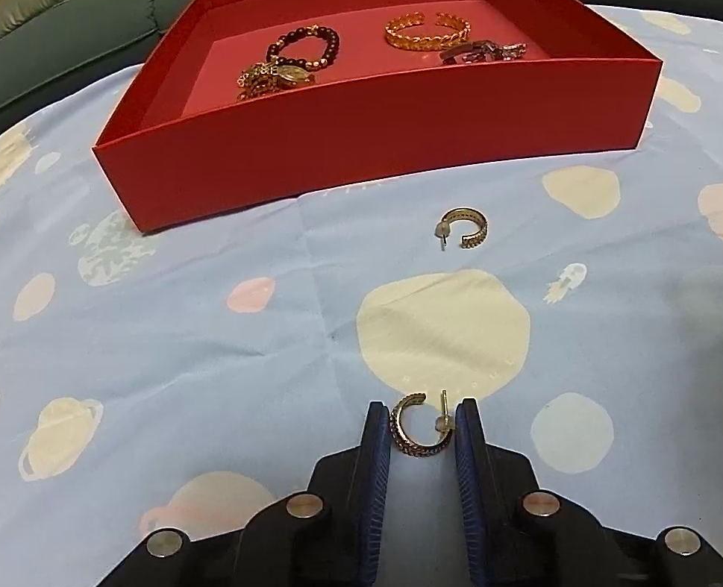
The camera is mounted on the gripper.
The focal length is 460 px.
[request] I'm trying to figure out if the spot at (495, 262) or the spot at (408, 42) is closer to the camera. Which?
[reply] The spot at (495, 262)
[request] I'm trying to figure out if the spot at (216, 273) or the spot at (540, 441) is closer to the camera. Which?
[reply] The spot at (540, 441)
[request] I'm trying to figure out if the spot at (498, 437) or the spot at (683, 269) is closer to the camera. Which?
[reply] The spot at (498, 437)
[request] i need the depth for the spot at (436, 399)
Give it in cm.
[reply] 13.0 cm
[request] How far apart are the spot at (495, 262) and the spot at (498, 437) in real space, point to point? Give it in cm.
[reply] 6.4 cm
